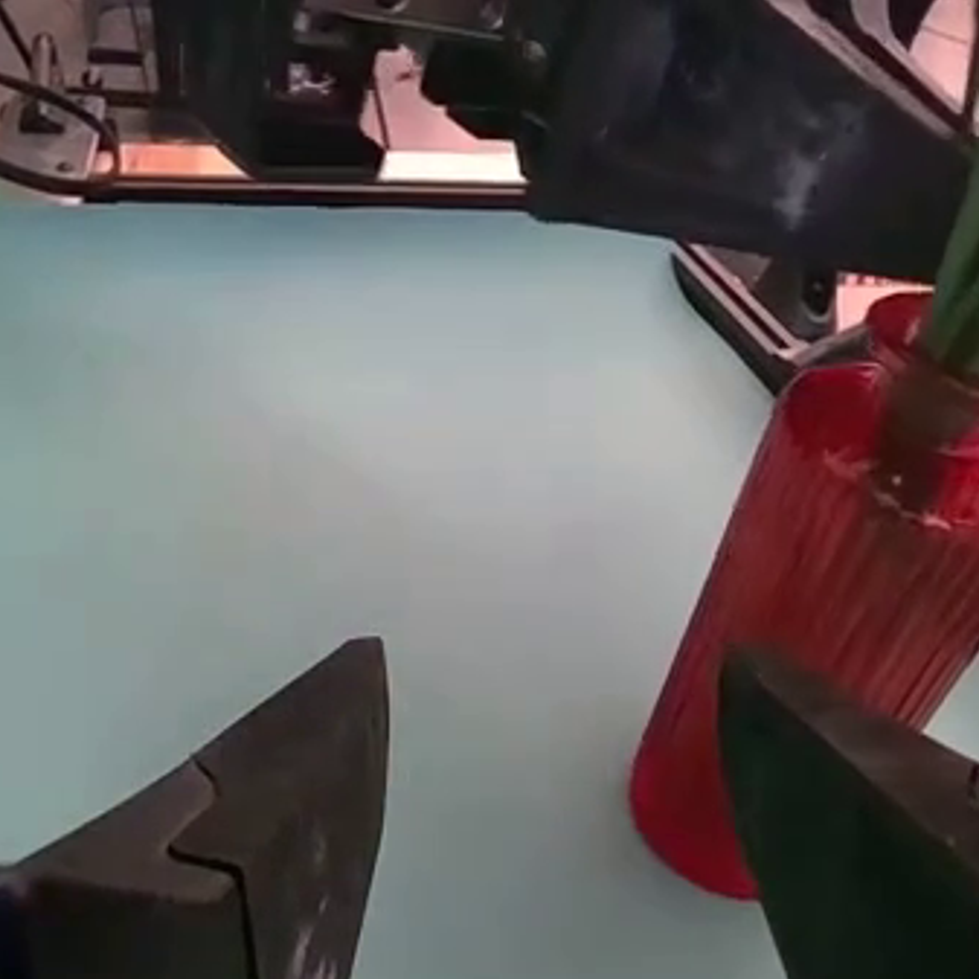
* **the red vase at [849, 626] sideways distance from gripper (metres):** right: 0.059
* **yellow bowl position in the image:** no yellow bowl in this image
